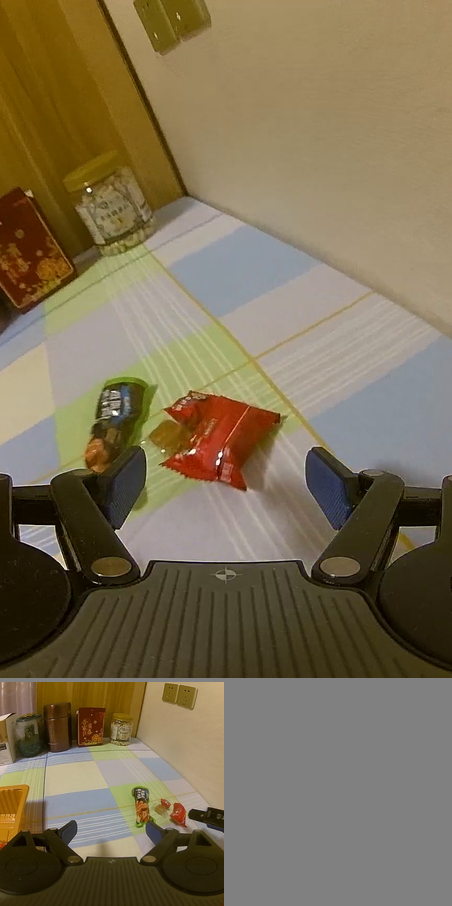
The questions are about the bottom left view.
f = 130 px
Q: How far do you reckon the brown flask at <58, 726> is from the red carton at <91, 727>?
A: Around 12.9 centimetres
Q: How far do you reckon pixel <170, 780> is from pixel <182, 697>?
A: Around 31.8 centimetres
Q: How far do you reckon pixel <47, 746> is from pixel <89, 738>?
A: Around 17.7 centimetres
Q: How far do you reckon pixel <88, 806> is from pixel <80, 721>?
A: Around 33.2 centimetres
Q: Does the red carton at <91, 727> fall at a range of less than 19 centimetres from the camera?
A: No
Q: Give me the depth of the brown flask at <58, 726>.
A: Around 39.6 centimetres
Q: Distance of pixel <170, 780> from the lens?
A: Around 40.0 centimetres
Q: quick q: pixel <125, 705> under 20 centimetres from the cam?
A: No
